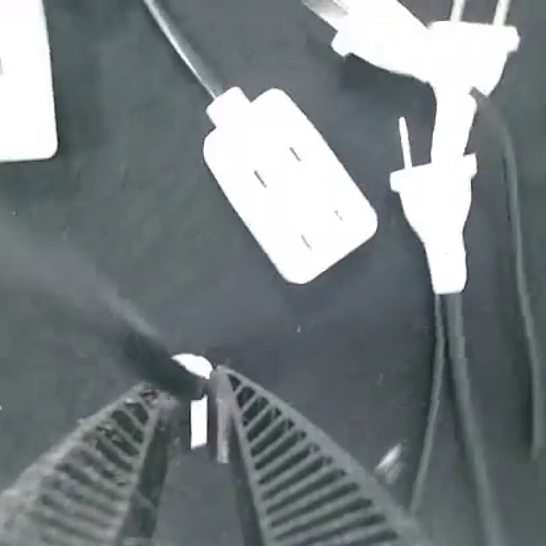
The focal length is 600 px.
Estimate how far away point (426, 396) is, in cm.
19.6
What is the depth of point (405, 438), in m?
0.20
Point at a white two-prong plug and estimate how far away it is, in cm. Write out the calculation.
Pixel: (434, 190)
Opposite edges: (403, 205), (468, 210)
Size in the image = √((468 - 403)² + (210 - 205)²) = 65 px
Real size ≈ 1.9 cm
Depth = focal length × real size / size in the image = 600 × 1.9 / 65 = 17.5 cm
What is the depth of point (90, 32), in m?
0.17
